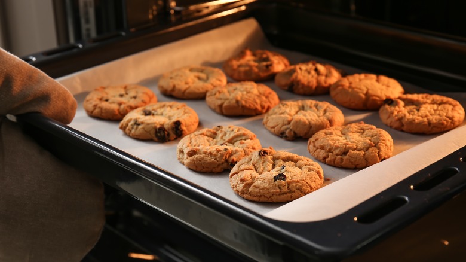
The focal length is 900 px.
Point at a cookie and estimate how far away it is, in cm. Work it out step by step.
Location: (275, 176)
Opposite edges: (230, 177), (322, 174)
Apparent size = sqrt((322 - 230)**2 + (177 - 174)**2) = 92 px
Physical size ~ 8.3 cm
Distance = focal length * physical size / apparent size = 900 * 8.3 / 92 = 81.2 cm
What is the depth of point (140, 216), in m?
1.032
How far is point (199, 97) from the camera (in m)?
1.025
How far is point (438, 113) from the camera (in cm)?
92.5
